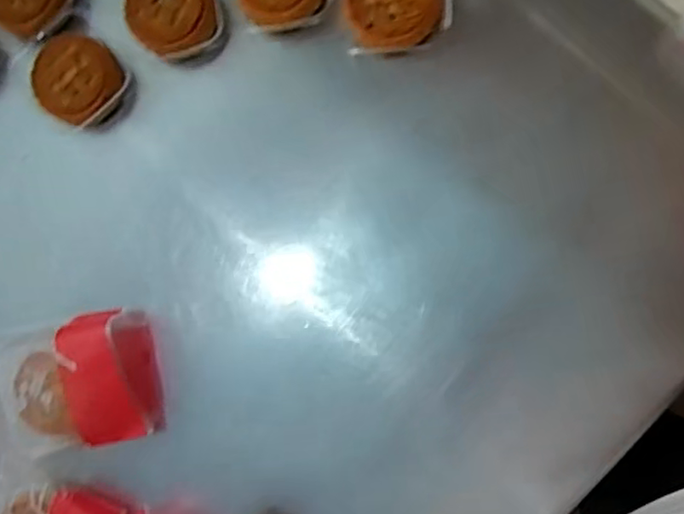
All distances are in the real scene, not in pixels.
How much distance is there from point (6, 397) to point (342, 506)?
26.3 centimetres

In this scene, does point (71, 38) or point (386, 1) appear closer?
point (386, 1)

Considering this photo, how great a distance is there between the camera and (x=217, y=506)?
1.501 feet

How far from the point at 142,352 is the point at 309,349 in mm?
126

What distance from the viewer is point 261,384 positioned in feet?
1.550

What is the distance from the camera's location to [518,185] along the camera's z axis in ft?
1.591

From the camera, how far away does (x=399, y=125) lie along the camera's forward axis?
1.553ft

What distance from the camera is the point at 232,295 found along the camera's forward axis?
0.476 m

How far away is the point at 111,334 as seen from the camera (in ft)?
1.460

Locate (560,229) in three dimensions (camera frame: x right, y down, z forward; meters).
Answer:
(0.169, -0.021, 0.484)

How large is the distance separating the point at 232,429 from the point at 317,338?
0.304ft

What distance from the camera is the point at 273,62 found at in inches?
19.03

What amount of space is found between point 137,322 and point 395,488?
23.1cm

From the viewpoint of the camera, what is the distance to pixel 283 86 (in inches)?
18.88

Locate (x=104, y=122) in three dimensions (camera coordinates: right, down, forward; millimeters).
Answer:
(-190, -108, 503)

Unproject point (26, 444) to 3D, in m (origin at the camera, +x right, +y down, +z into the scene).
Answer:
(-0.235, 0.140, 0.468)

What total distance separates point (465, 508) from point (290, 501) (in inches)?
5.26

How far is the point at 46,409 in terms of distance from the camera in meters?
0.453

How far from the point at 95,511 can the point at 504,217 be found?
0.373m

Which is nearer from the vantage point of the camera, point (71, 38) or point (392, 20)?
point (392, 20)
